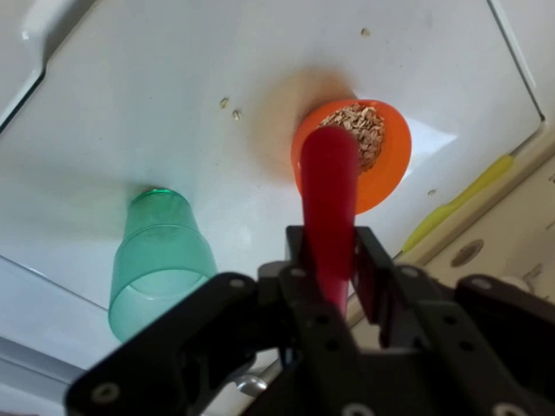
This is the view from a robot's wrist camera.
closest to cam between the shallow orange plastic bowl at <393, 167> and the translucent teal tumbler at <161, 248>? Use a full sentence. Checking the shallow orange plastic bowl at <393, 167> against the translucent teal tumbler at <161, 248>, the one with less depth is the translucent teal tumbler.
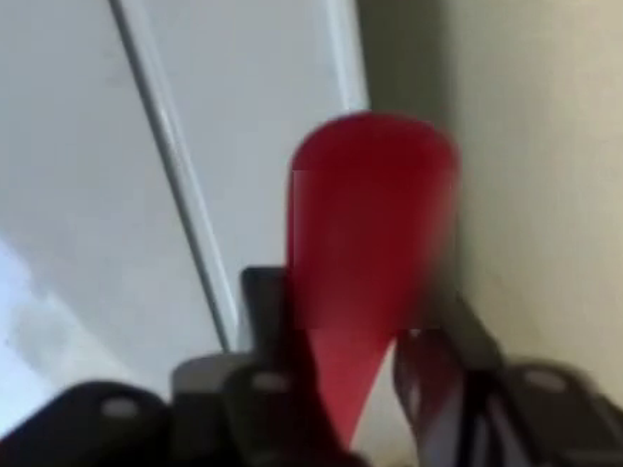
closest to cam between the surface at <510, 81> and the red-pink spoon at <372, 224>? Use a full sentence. Checking the surface at <510, 81> against the red-pink spoon at <372, 224>, the one with less depth is the red-pink spoon at <372, 224>.
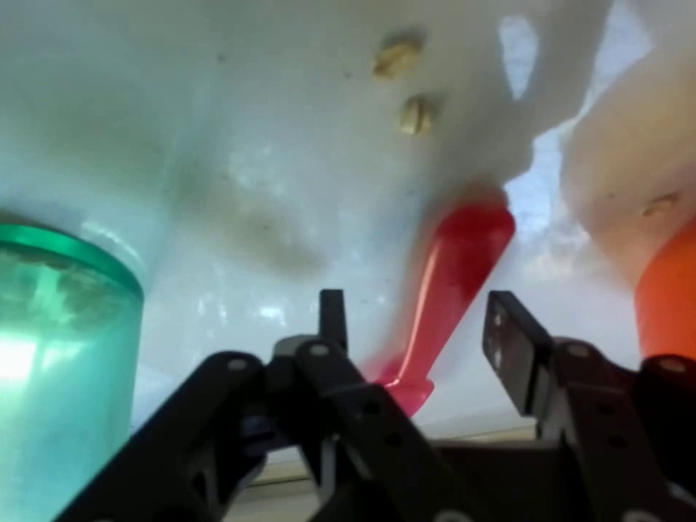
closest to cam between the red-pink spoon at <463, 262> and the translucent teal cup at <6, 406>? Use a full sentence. Checking the red-pink spoon at <463, 262> against the translucent teal cup at <6, 406>, the one with less depth is the translucent teal cup.
